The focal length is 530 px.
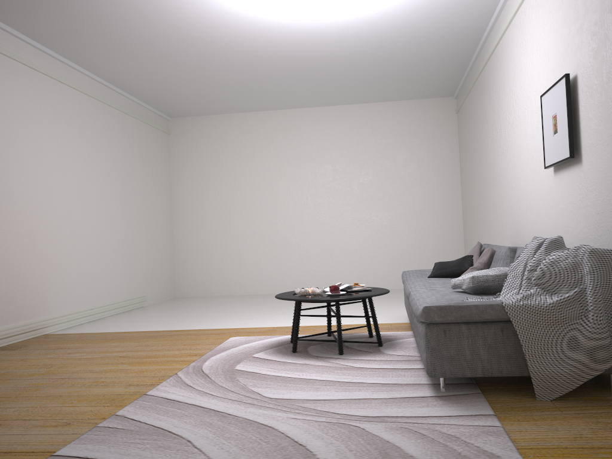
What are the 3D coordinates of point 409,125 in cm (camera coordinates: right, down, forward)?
(141, -178, 905)

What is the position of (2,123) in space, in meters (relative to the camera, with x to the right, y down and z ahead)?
(-3.25, -1.06, 5.29)

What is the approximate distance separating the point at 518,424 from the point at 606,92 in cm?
199

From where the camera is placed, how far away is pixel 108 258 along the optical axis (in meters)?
7.19

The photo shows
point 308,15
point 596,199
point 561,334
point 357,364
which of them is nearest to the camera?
point 561,334

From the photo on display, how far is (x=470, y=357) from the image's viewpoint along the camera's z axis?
9.27 feet

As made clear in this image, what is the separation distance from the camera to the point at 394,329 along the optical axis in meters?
5.00

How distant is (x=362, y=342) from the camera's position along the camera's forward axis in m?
4.25

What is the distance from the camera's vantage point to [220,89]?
26.0 ft

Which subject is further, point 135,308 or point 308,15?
point 135,308

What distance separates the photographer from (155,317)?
6.81 meters

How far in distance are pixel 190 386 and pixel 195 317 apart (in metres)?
3.45

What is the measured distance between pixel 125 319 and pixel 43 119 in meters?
2.60

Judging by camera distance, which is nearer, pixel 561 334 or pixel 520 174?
pixel 561 334

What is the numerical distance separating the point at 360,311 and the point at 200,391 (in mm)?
3485

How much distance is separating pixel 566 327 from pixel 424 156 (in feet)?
21.5

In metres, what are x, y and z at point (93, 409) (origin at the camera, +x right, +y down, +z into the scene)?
(-1.30, 0.99, 2.94)

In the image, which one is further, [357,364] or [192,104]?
[192,104]

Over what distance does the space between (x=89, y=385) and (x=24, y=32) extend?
13.3 ft

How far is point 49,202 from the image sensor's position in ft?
19.6

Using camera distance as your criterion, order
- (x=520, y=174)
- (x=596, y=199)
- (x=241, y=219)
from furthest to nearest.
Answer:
1. (x=241, y=219)
2. (x=520, y=174)
3. (x=596, y=199)

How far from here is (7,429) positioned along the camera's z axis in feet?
8.74

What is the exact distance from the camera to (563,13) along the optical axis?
3750 mm
